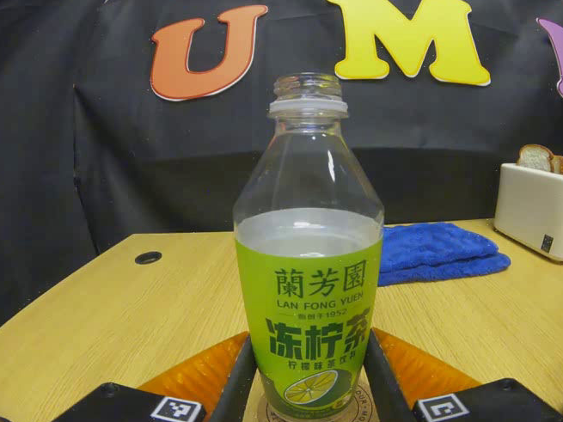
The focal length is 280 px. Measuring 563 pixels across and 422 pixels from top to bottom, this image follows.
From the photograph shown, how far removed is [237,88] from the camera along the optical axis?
1.643 ft

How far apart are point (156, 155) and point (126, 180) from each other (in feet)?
0.39

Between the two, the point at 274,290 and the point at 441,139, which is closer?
the point at 274,290

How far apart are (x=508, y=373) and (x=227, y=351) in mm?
217

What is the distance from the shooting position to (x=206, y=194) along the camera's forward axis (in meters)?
0.56

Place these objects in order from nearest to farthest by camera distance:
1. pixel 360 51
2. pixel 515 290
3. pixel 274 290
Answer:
1. pixel 274 290
2. pixel 515 290
3. pixel 360 51

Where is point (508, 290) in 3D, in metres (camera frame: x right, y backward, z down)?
(0.273, -0.235, 0.106)

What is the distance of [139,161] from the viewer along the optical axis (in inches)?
22.20

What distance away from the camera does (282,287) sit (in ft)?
0.30

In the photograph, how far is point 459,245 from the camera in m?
0.32

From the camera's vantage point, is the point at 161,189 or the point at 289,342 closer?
the point at 289,342

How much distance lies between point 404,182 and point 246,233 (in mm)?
448

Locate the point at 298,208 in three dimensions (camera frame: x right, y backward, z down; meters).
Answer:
(0.006, -0.091, -0.001)

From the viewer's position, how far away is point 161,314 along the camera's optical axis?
0.27 m

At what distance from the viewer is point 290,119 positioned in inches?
3.88

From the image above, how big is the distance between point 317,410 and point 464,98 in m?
0.59

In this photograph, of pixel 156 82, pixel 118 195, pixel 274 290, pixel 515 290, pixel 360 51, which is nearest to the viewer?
pixel 274 290

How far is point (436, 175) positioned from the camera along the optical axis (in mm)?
457

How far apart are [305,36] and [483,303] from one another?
0.60 meters

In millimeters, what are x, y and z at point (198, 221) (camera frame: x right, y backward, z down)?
(-180, -579, 24)

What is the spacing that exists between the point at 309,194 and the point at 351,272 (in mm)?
33

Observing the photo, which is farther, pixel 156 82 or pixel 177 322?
pixel 156 82

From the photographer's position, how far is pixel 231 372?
0.319 ft
